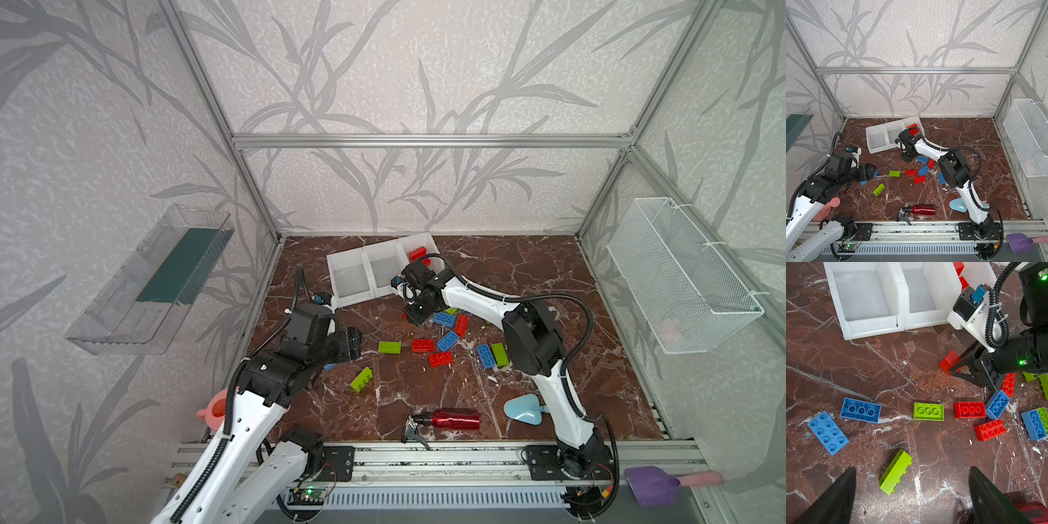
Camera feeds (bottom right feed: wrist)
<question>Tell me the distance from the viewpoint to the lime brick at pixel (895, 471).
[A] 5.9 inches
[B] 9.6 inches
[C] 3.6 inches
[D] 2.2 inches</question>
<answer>B</answer>
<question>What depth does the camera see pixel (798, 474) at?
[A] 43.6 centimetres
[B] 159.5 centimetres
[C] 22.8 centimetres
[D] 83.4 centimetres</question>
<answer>C</answer>
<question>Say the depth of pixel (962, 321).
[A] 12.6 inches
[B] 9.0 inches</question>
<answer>B</answer>
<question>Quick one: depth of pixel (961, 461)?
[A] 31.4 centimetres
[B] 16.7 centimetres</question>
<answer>A</answer>
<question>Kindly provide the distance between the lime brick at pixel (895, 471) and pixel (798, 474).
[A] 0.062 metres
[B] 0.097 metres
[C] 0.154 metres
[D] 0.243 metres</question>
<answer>C</answer>
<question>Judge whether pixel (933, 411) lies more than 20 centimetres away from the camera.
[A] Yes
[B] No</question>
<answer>A</answer>
